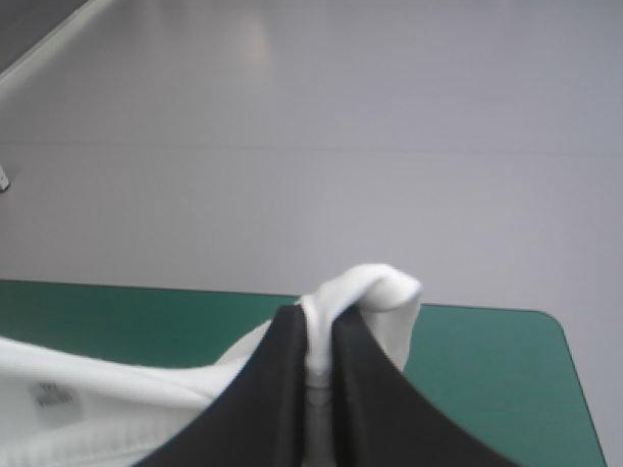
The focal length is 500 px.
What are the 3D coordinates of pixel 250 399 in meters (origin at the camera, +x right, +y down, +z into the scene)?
(-0.010, 0.026, 0.081)

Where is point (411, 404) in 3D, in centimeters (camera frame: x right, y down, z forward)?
(1.5, 2.6, 7.9)

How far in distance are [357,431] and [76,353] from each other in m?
0.771

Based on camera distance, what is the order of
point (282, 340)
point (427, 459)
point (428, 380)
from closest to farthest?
point (427, 459) < point (282, 340) < point (428, 380)

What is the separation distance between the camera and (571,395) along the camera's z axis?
2.179 ft

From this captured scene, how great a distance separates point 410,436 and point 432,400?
2.102 feet

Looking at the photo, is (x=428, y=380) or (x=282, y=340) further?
(x=428, y=380)

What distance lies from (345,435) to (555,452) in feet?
2.093

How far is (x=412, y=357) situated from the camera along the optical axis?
713 mm

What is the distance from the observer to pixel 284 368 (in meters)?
0.090

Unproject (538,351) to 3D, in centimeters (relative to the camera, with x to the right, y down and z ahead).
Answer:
(31.4, 16.2, 71.3)

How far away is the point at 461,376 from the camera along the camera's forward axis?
68.9 cm

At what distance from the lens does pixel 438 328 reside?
29.42 inches

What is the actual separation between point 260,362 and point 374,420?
26mm

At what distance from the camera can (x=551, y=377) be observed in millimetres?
684

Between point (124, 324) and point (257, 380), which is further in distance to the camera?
point (124, 324)

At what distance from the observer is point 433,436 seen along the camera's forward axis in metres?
0.070

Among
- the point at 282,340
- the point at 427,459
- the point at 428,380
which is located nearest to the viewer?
the point at 427,459

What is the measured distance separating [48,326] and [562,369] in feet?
2.439

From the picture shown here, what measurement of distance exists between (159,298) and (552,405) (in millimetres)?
580

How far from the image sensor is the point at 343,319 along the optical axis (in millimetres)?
110

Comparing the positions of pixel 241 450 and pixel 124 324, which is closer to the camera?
pixel 241 450

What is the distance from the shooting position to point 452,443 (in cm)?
6.8
